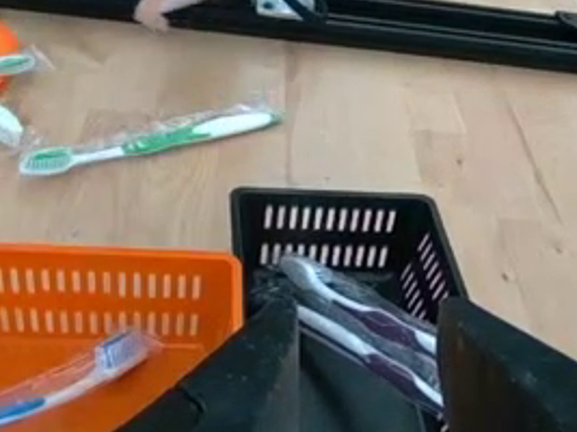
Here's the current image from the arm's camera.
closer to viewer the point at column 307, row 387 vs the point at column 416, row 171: the point at column 307, row 387
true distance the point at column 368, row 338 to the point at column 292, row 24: 35.0 cm
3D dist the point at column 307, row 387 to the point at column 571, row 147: 31.3 cm
